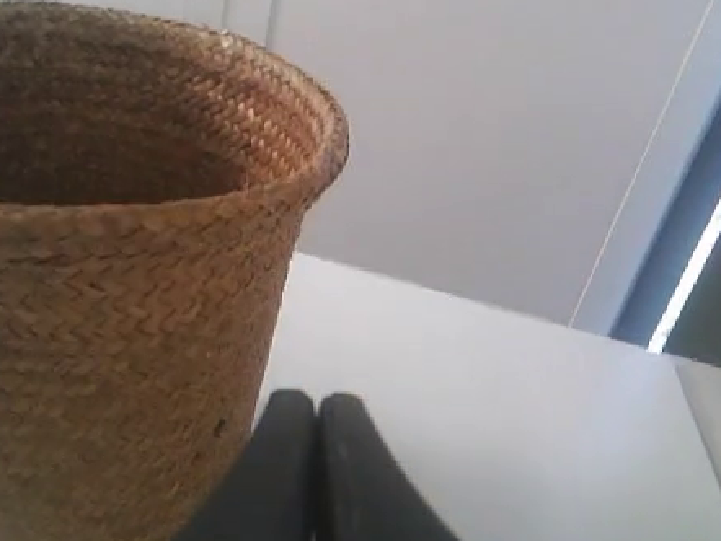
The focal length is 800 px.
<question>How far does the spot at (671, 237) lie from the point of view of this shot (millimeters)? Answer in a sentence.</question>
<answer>In this image, the depth of the spot at (671, 237) is roughly 1016 mm.</answer>
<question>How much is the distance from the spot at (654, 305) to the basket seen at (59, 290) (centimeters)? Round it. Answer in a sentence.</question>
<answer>Taking depth into account, the spot at (654, 305) and the basket seen at (59, 290) are 92 cm apart.</answer>
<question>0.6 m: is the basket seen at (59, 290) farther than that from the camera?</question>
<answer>No.</answer>
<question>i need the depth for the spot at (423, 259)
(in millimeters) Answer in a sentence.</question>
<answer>The range from the camera to the spot at (423, 259) is 1119 mm.</answer>
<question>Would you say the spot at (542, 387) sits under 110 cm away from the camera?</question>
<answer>Yes.</answer>
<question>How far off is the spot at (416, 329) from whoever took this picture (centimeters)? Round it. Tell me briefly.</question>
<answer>The depth of the spot at (416, 329) is 69 cm.</answer>
